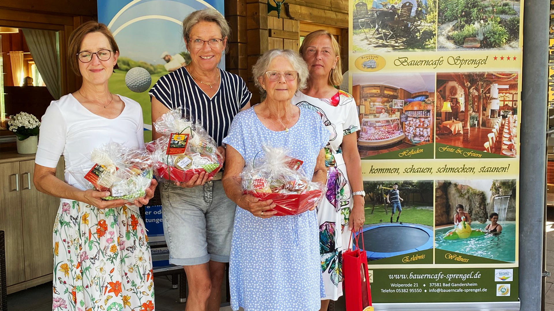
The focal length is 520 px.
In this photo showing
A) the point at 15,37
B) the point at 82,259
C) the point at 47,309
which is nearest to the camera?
the point at 82,259

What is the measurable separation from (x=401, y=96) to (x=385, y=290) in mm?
1258

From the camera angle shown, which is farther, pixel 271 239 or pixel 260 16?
pixel 260 16

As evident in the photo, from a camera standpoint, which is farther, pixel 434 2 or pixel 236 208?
pixel 434 2

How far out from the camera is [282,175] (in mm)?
2193

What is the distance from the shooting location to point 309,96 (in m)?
2.85

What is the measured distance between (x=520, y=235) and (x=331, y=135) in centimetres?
152

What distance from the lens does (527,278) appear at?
10.9 ft

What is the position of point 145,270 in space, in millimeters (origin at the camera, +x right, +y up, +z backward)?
(-610, -537, -2428)

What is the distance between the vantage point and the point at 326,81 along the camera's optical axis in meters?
2.90

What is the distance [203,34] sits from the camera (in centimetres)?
252

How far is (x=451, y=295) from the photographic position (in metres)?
3.38

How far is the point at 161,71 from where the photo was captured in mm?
3814

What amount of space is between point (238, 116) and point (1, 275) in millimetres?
1786

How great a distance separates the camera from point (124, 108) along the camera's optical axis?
2.41 meters

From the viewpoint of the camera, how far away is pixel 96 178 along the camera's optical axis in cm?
210

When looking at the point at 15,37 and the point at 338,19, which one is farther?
the point at 338,19

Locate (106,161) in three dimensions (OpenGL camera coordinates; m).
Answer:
(-0.69, -0.03, -2.13)

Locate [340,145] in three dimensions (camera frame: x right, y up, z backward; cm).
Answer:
(35, 5, -292)

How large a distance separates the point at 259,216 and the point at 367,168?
50.8 inches

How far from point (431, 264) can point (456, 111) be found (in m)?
0.99

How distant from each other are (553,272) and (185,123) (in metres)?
3.88

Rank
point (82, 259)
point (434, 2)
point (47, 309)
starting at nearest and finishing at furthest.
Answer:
point (82, 259), point (434, 2), point (47, 309)
